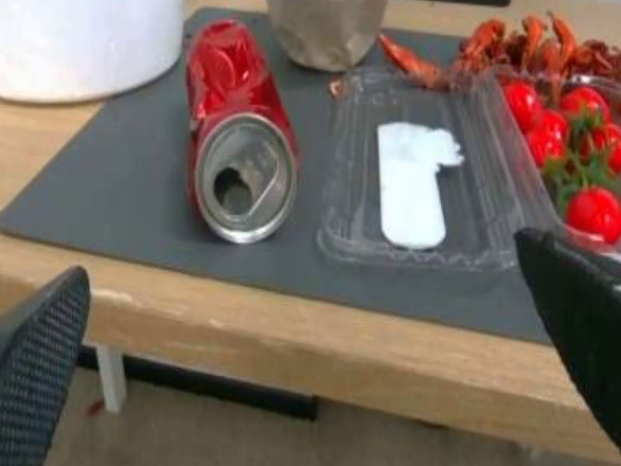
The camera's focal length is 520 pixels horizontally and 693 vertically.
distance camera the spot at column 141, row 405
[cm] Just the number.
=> 115.2
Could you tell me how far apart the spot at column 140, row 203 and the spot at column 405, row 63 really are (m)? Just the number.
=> 0.259
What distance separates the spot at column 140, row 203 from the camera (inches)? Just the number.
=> 11.7
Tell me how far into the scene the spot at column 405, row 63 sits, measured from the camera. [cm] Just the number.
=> 45.4
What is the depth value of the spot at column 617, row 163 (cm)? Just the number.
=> 33.7
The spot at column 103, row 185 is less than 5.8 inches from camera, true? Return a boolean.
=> False
